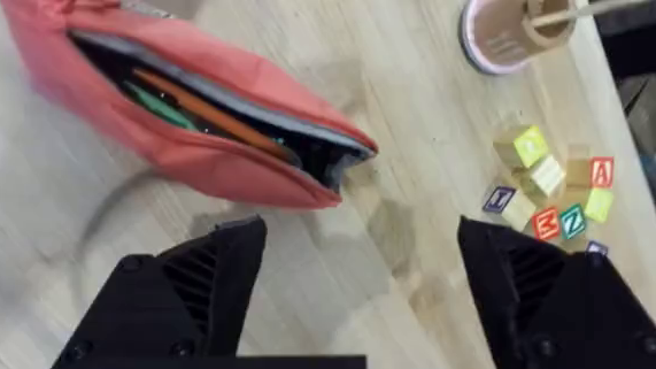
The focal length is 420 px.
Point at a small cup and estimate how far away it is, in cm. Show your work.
Pixel: (501, 39)
Endpoints: (462, 37), (569, 37)
Size in pixels = 569 - 462 = 107 px
Physical size ~ 8.5 cm
Depth = focal length * physical size / size in pixels = 420 * 8.5 / 107 = 33.4 cm
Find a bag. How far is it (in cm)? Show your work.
Pixel: (198, 104)
Endpoints: (149, 160), (208, 35)
Size in pixels = sqrt((208 - 149)**2 + (160 - 35)**2) = 138 px
Physical size ~ 8.3 cm
Depth = focal length * physical size / size in pixels = 420 * 8.3 / 138 = 25.3 cm
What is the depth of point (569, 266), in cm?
13.6
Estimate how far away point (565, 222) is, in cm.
41.0
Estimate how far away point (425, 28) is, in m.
0.368
